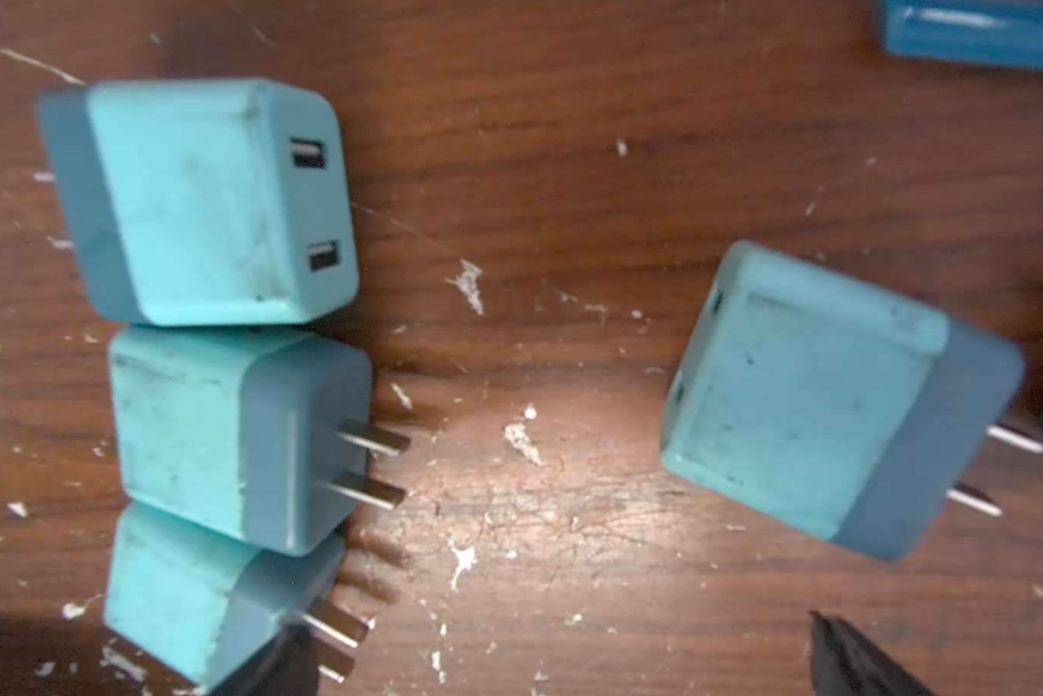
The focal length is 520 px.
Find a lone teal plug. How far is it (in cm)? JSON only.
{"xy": [814, 386], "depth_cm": 8.6}
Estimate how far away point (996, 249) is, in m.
0.097
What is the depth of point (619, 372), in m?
0.117
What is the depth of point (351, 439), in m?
0.111
